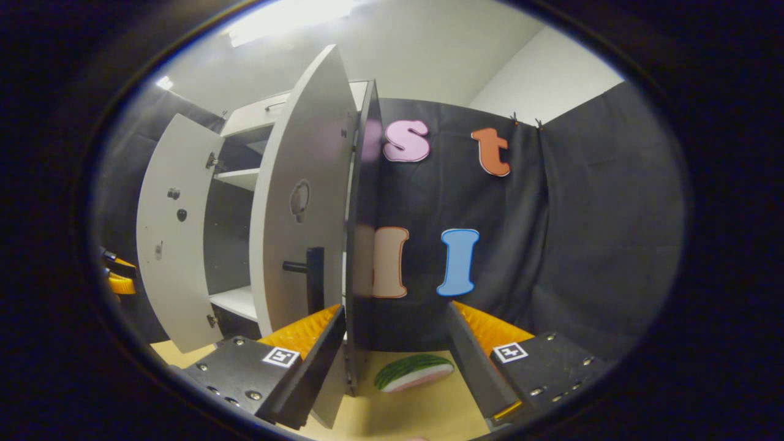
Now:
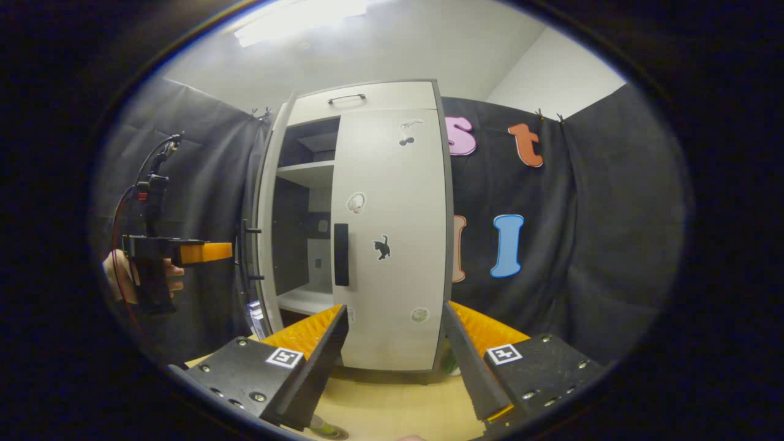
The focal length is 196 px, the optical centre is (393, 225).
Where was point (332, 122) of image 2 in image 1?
[268, 128]
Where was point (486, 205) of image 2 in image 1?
[434, 217]
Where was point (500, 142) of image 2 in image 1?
[459, 148]
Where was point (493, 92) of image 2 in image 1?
[477, 97]
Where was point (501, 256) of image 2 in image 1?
[449, 274]
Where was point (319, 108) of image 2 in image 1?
[257, 116]
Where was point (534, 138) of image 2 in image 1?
[502, 144]
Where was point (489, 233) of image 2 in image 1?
[436, 248]
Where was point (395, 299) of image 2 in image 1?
hidden
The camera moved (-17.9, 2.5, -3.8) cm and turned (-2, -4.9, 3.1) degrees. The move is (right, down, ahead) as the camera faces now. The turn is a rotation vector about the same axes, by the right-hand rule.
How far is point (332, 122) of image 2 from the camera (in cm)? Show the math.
Same point in image 1: (268, 128)
Lens distortion: too large to triangulate
Depth ≈ 49.3 cm
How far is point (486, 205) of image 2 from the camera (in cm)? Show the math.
Same point in image 1: (434, 217)
Lens distortion: too large to triangulate
Depth ≈ 76.5 cm
